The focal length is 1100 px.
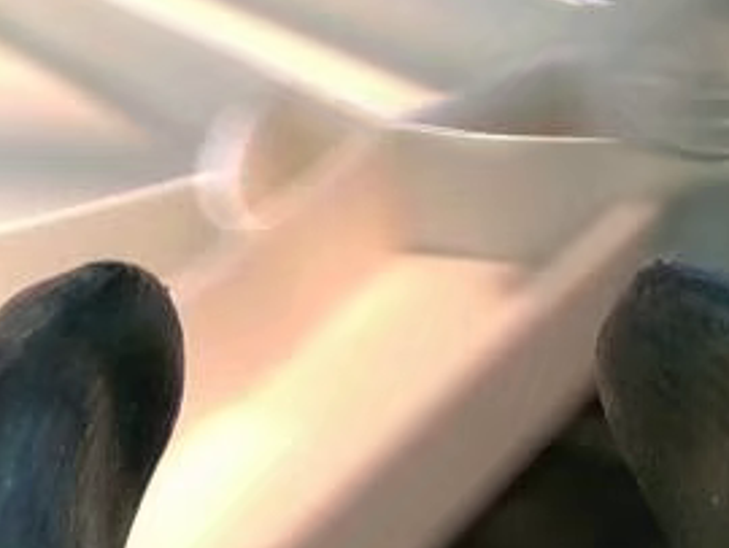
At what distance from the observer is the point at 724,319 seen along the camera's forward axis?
82 mm

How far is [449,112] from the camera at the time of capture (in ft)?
0.583

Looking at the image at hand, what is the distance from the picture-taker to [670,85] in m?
0.164

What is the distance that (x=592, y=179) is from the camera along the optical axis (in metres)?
0.169

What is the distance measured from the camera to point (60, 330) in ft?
0.265

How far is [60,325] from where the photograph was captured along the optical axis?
0.082 meters

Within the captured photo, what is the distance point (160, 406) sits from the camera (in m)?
0.097

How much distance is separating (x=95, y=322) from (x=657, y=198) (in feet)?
0.348

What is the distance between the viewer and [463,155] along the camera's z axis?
0.171 meters

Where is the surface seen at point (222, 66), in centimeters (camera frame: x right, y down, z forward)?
(-2.7, -4.0, 20.8)

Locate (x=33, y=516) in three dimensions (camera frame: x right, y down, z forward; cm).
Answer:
(-2.0, 1.4, 6.5)

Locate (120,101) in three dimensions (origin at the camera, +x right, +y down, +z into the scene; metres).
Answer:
(-0.055, -0.039, 0.244)

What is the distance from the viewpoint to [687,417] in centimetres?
8.7
